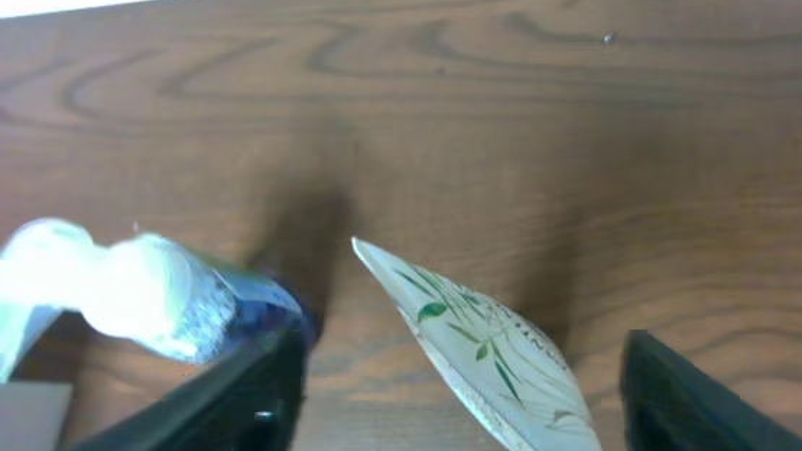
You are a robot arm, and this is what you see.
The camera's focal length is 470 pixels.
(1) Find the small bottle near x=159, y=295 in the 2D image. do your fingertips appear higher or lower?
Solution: Lower.
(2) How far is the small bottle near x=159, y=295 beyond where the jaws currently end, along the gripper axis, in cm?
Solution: Around 9.3 centimeters.
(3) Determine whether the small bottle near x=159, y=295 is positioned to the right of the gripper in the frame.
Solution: No.
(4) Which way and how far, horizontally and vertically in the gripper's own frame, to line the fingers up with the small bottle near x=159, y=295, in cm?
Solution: 13.0 centimeters to the left, 5.3 centimeters down.
